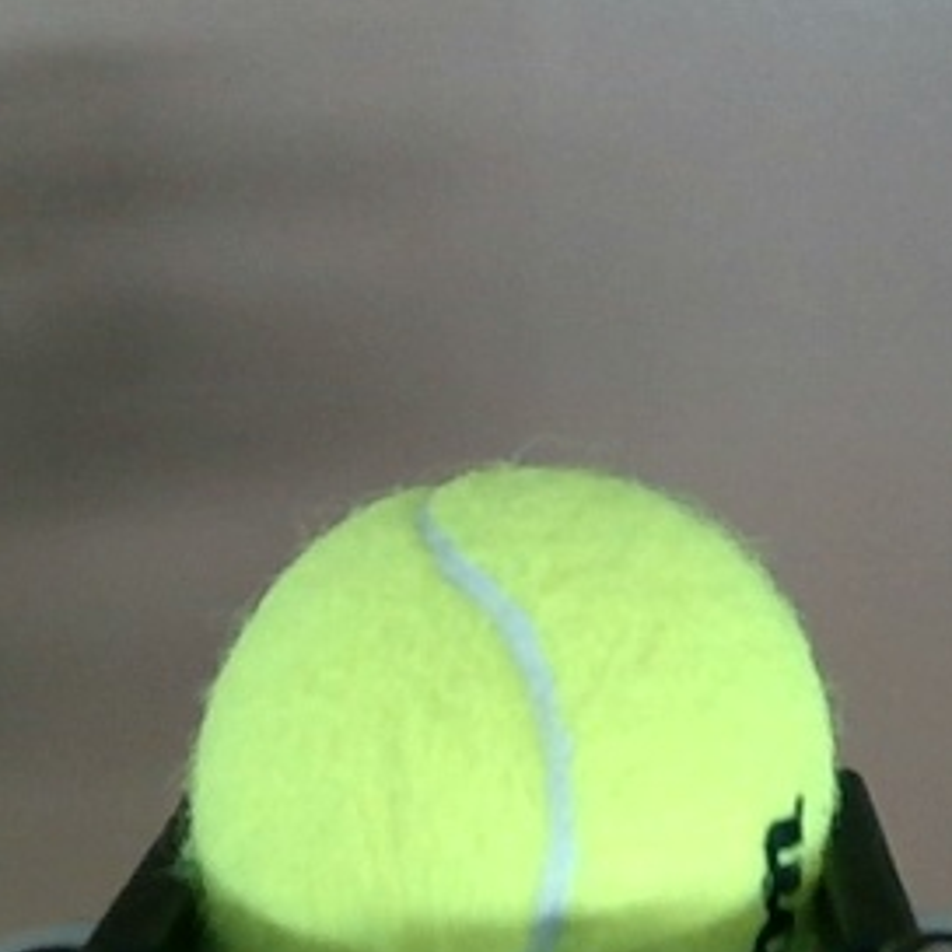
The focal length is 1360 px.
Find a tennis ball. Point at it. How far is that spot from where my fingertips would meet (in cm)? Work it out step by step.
Where the fingertips would meet: pixel (528, 827), depth ≈ 16.4 cm
Tennis ball: pixel (512, 775), depth ≈ 12.3 cm
Forward = object depth - fingertip depth = 12.3 - 16.4 = -4.1 cm
Right of the fingertips ≈ 0.1 cm
Down from the fingertips ≈ -2.0 cm
Distance = √(forward² + right² + down²) = √((-4.1)² + 0.1² + (-2.0)²) = 4.6 cm
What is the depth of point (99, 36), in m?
0.555
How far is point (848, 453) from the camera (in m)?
0.607
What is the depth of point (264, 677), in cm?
13.7
